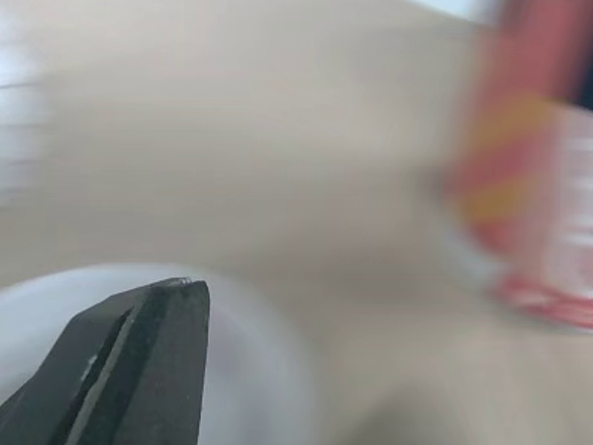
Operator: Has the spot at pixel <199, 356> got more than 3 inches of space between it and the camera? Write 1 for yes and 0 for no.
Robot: 1
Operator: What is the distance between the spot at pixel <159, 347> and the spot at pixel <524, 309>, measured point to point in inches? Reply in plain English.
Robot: About 3.8 inches apart.
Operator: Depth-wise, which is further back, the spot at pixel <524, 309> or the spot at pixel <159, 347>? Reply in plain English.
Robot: The spot at pixel <524, 309>, it's more distant.
